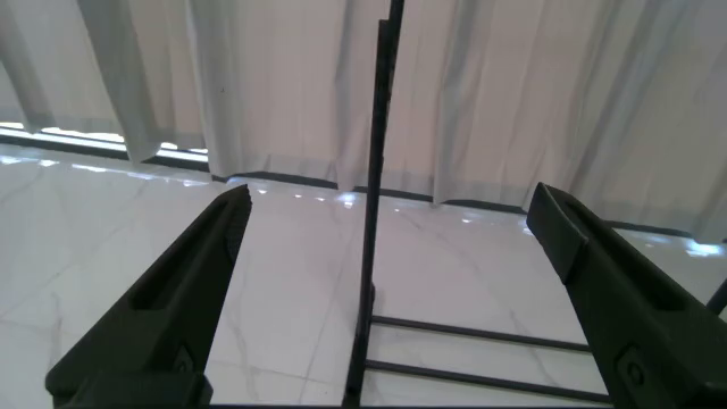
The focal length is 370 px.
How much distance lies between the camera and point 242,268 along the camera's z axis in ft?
3.725

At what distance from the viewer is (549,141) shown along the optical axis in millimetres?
1406

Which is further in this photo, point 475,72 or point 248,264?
point 475,72

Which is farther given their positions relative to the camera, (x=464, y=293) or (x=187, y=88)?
(x=187, y=88)

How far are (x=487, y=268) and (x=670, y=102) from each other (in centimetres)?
85.0

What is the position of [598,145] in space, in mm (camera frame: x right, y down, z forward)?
(840, -214, 1306)

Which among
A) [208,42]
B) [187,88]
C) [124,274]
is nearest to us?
[124,274]

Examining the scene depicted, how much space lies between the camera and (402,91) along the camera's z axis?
4.612 feet

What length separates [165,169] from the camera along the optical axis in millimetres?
1595

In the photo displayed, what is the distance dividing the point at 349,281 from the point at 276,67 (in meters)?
0.857

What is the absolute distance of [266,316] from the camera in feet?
3.220

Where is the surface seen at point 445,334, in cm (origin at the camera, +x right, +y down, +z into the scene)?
(22.1, 33.9, 97.2)

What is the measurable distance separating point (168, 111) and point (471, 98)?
1.244 m

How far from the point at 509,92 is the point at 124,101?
149.3 centimetres

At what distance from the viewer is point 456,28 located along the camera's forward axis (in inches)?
49.74

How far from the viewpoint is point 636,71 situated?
116.8 cm

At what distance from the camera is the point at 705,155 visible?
1326mm

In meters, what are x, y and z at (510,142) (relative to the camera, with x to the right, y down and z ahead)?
(0.585, -0.250, 1.453)

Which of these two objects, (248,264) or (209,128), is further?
(209,128)

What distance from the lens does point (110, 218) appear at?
4.223 ft

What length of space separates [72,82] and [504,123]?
5.891ft

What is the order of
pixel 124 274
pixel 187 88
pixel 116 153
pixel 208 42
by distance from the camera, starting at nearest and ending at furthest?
1. pixel 124 274
2. pixel 208 42
3. pixel 187 88
4. pixel 116 153

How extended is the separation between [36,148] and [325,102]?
1364 millimetres
